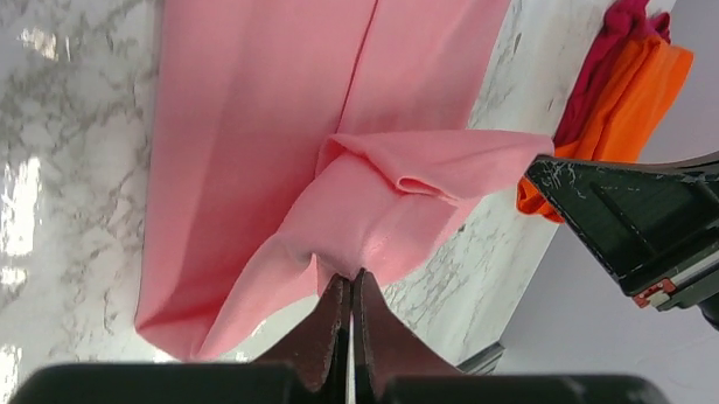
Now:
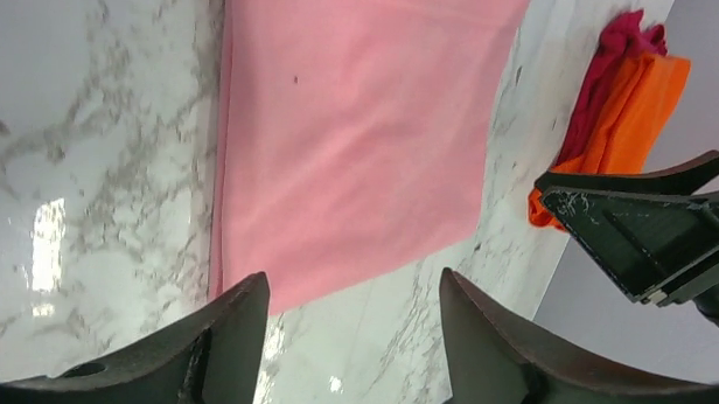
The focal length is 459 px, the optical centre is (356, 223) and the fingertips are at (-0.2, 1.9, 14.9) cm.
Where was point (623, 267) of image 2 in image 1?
[610, 245]
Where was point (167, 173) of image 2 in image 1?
[95, 91]
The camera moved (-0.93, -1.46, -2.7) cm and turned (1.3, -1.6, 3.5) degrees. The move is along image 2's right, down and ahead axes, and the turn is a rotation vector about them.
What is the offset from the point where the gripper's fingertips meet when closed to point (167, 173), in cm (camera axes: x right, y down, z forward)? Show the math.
Same point in image 1: (95, 91)
Lens distortion: small
Without the rotation = (95, 91) rotated by (-1.3, 1.6, -3.5) degrees = (106, 120)
Parallax in x = 106 - 167 = -61 px
Pixels from centre = 106 - 356 = -250 px
Depth = (focal length · move right - pixels from centre · move ahead) / parallax = (459 · (-0.93) - (-250) · (-2.7)) / (-61) = (-426.87 - 675) / (-61) = -1101.87 / (-61) = 18.1 cm
Right of the camera = (x - centre x) · depth / focal length = (167 - 356) · 18.1 / 459 = -7.5 cm
Down from the camera = (y - centre y) · depth / focal length = (173 - 223) · 18.1 / 459 = -2.0 cm
Offset = (right, down, depth) - fingertips = (-7.5, -2.0, 18.1) - (-0.2, 1.9, 14.9) = (-7.3, -3.9, 3.2) cm
Between the fingers? no
